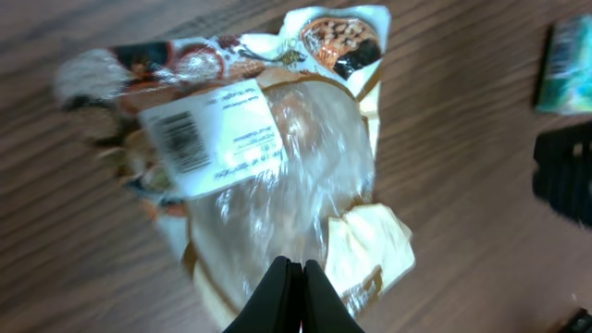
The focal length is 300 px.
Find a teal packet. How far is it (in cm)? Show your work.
Pixel: (566, 82)
Opposite edges: (563, 21), (563, 113)
Span in pixels = 113 - 21 = 92 px
Actual span ≈ 7.6 cm
Depth = focal length × actual span / span in pixels = 300 × 7.6 / 92 = 24.8 cm
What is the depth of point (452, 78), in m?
0.218
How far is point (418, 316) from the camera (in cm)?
26.0
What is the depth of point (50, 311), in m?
0.142
